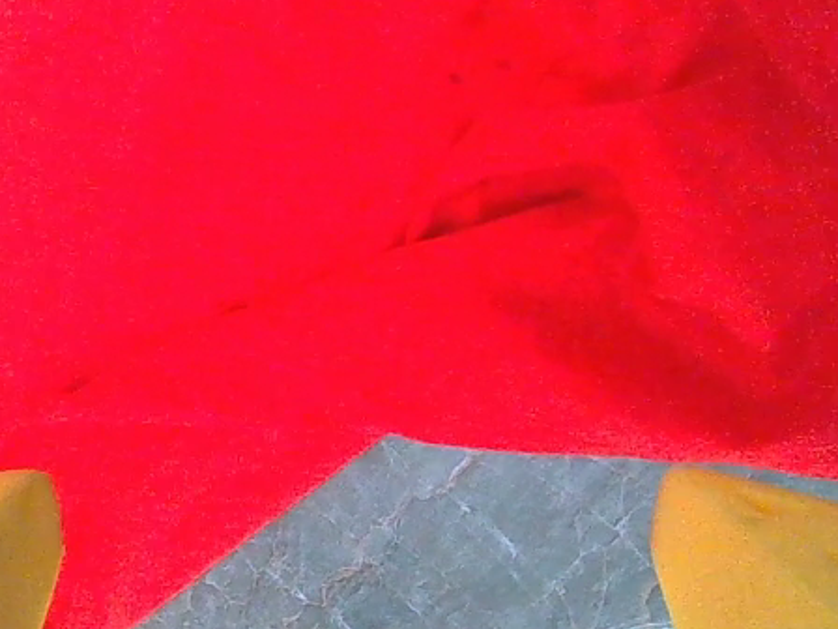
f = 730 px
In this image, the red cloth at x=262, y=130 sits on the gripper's left.
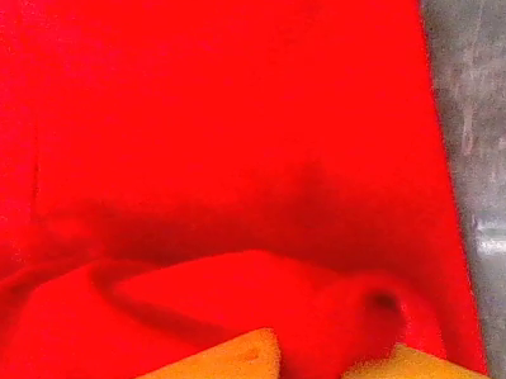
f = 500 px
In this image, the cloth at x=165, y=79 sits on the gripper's left.
